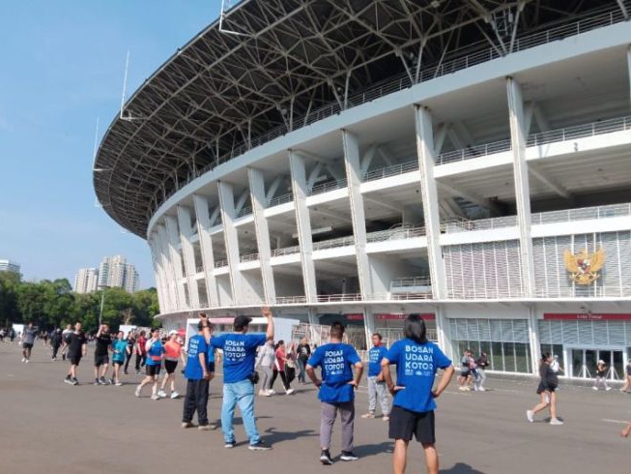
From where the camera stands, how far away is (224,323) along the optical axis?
39.0 meters

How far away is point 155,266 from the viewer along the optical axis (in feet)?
228

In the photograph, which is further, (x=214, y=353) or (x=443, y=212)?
(x=443, y=212)

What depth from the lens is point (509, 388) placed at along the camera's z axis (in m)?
20.6

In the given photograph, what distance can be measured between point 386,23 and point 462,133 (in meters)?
8.25

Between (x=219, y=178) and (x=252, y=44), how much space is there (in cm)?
1338

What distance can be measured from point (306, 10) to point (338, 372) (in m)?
25.1

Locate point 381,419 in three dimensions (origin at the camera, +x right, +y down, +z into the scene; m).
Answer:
(1.31, 3.63, 10.43)

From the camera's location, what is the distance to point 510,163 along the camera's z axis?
26013 mm

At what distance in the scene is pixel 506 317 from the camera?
27.3 meters

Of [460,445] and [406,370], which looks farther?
[460,445]

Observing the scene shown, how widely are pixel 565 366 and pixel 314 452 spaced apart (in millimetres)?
22267

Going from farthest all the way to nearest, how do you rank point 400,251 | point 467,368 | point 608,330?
point 400,251
point 608,330
point 467,368

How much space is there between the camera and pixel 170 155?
48.4 metres

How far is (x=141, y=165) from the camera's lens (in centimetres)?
5136

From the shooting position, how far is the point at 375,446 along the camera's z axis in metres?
7.49

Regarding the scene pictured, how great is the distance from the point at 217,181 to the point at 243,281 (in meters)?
8.33

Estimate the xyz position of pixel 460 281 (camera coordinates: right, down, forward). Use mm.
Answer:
(7846, 2433, 28282)

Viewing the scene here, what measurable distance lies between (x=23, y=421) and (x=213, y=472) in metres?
4.52

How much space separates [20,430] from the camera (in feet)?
25.1

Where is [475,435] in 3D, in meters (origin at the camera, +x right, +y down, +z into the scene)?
(2.71, 3.36, 8.82)

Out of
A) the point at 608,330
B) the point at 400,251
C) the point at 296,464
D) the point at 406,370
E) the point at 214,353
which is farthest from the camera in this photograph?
the point at 400,251

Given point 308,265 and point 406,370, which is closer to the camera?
point 406,370
